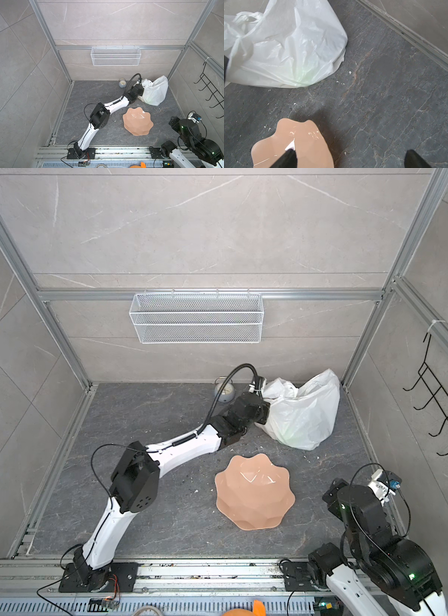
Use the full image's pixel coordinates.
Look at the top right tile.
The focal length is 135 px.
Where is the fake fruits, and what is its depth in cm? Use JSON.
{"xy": [300, 77], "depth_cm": 39.9}
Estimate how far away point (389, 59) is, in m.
0.39
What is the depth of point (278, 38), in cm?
33.6
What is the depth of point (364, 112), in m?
0.35
